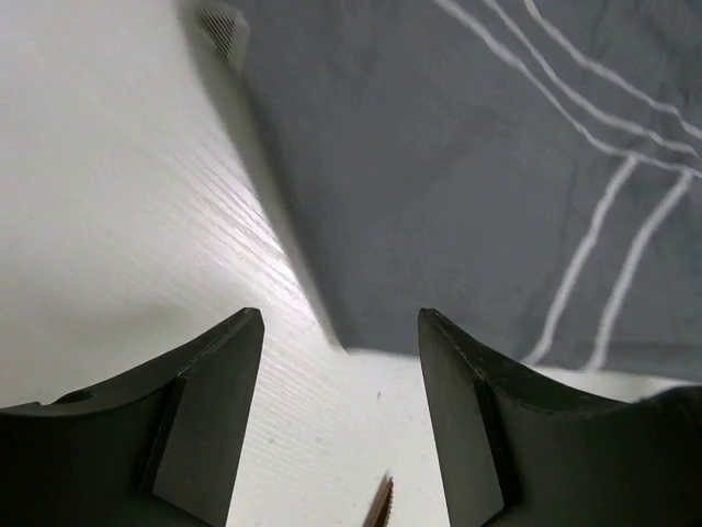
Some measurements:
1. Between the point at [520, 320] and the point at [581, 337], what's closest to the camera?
The point at [520, 320]
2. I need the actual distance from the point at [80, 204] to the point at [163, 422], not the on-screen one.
10.7 centimeters
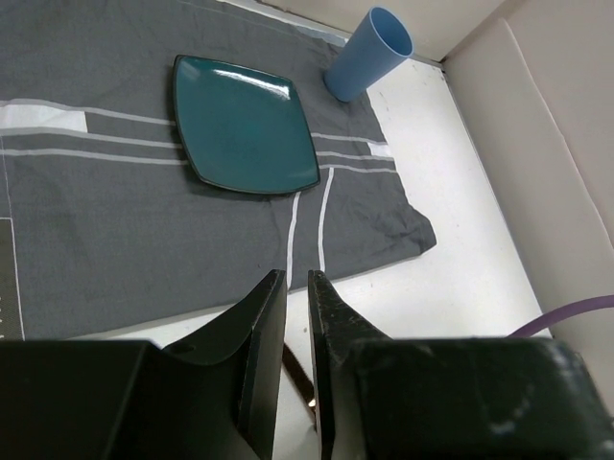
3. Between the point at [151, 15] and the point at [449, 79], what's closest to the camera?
The point at [151, 15]
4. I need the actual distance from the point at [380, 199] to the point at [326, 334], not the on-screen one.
51.0 centimeters
